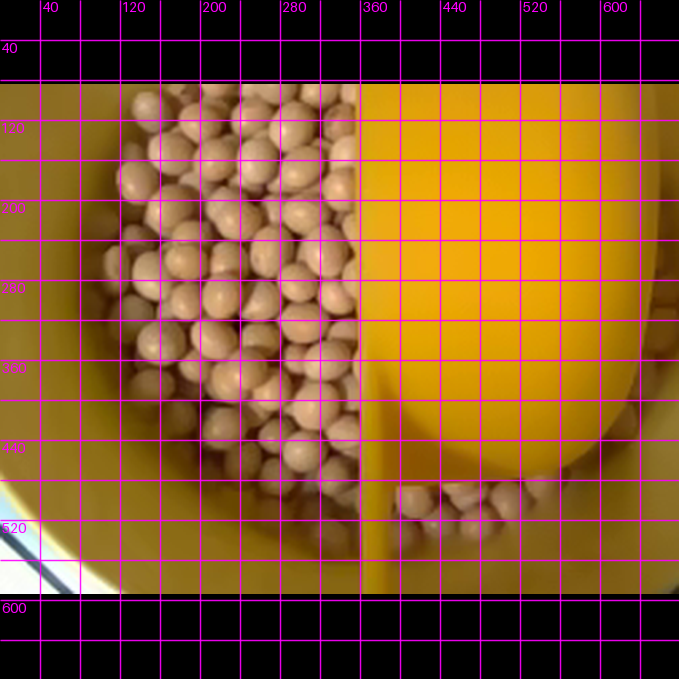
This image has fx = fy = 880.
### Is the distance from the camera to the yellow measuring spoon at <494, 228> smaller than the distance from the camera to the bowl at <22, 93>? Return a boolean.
true

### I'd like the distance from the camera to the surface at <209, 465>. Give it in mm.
around 134 millimeters

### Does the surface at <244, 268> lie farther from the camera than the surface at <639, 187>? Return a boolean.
true

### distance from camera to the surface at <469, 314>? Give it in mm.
around 91 millimeters

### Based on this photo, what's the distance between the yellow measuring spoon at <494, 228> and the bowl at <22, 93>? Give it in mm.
around 74 millimeters

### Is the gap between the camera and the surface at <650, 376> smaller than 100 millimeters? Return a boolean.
false

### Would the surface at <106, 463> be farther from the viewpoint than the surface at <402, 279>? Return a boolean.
true

